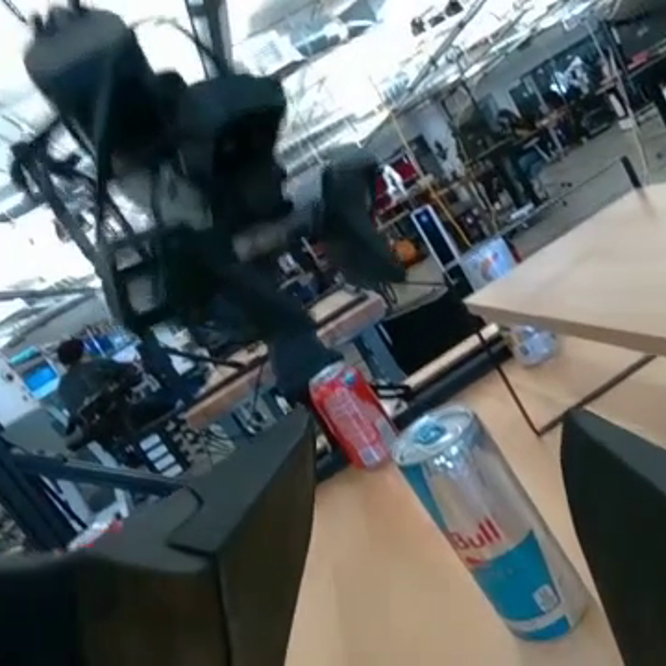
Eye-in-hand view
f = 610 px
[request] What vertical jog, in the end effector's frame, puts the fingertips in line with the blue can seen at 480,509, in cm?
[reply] The up/down offset of the blue can seen at 480,509 from the tool axis, in the gripper frame, is 14.4 cm down.
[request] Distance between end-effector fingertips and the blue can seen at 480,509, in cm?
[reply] About 22.5 cm from the blue can seen at 480,509.
